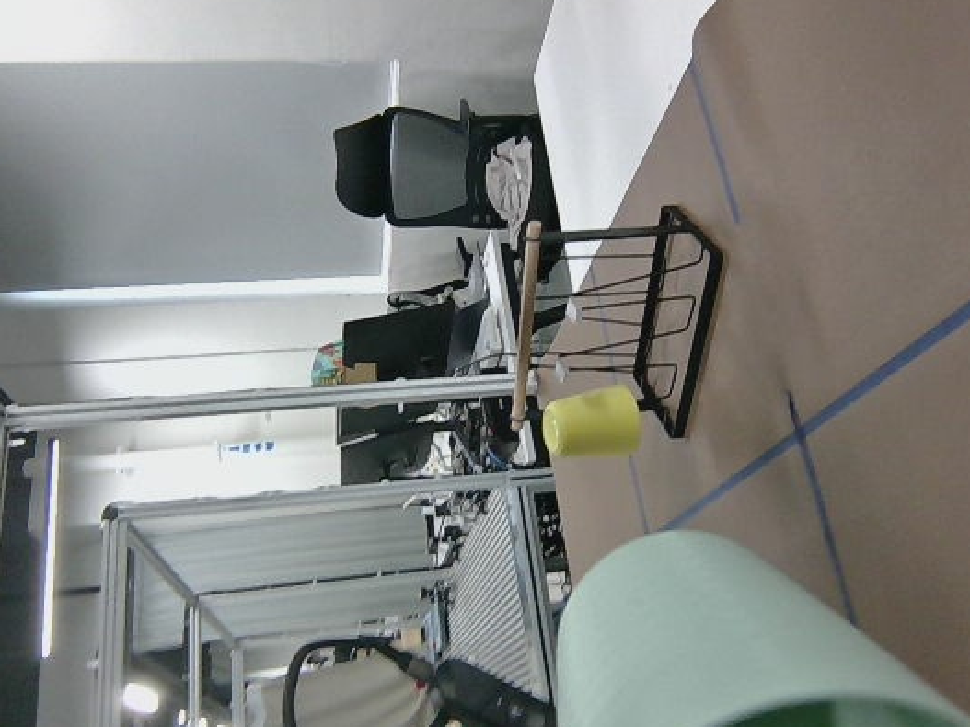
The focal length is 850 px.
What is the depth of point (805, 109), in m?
0.67
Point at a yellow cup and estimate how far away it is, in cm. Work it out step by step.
Pixel: (593, 424)
Edge pixels: (543, 420), (639, 420)
Apparent size = 639 - 543 = 96 px
Real size ≈ 9.9 cm
Distance = focal length × real size / apparent size = 850 × 9.9 / 96 = 87.7 cm
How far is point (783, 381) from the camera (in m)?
0.73
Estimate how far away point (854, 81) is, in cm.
60.4
